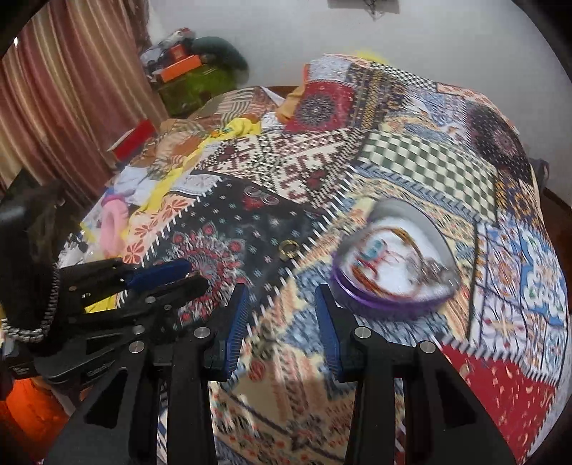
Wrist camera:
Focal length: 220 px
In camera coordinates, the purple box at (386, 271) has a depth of 0.143 m.
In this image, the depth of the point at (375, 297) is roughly 0.127 m.
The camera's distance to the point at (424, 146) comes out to 0.240 m.
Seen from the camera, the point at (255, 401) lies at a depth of 0.118 m.
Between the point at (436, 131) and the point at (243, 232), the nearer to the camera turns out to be the point at (243, 232).
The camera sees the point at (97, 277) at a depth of 0.128 m.
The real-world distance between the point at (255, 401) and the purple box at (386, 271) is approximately 0.128 m.
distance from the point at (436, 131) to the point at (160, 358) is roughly 0.543 m
